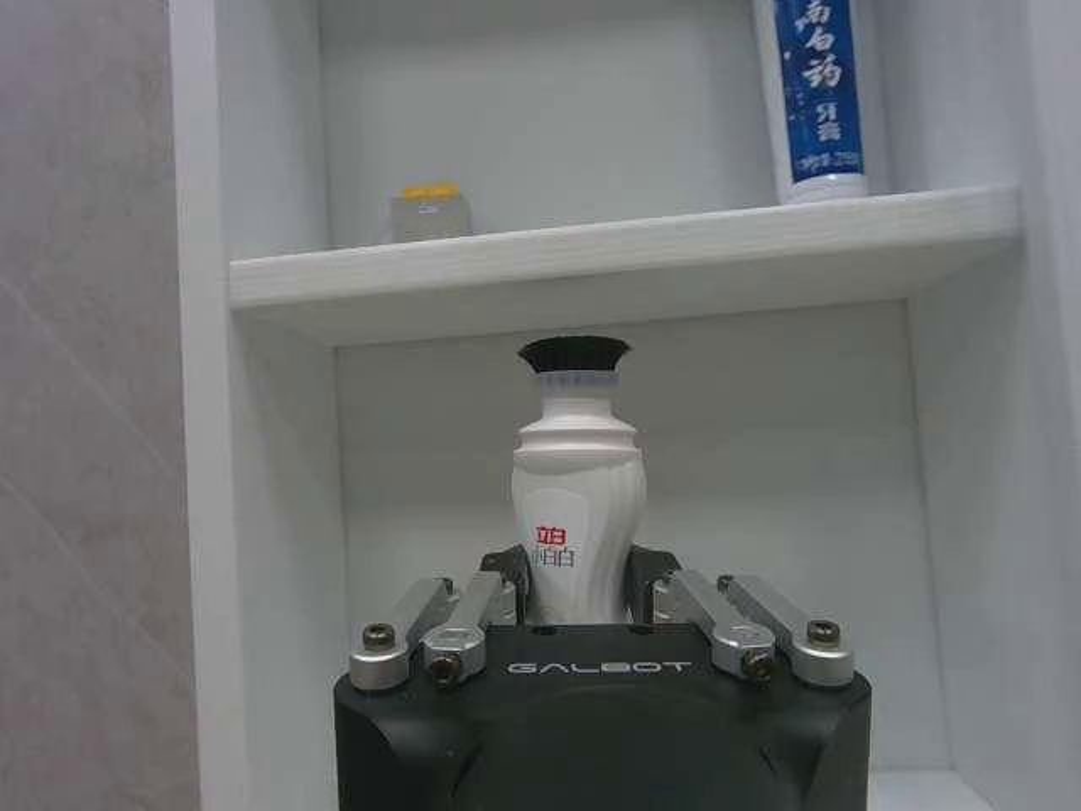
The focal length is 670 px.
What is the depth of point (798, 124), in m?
0.268
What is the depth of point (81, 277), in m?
0.344
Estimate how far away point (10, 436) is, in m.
0.345
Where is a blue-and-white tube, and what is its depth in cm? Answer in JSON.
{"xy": [804, 34], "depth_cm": 26.6}
